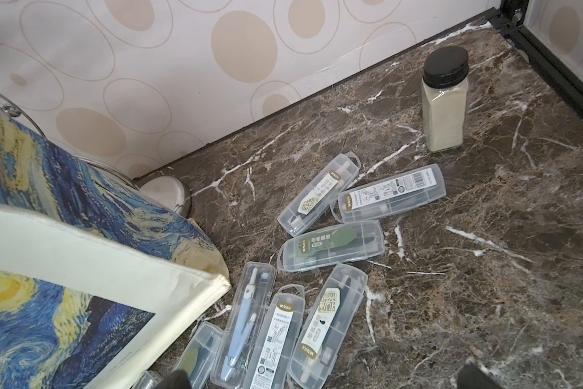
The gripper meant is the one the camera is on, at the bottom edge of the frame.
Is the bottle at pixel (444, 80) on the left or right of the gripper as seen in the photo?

Confirmed: right.

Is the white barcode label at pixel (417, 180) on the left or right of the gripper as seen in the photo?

Confirmed: right.

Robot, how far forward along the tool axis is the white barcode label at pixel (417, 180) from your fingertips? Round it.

25 centimeters ahead.

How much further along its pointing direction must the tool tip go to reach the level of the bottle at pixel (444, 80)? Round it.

It's 24 centimeters.

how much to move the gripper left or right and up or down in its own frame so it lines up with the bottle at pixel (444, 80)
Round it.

It's 12 centimeters right and 9 centimeters up in the gripper's frame.

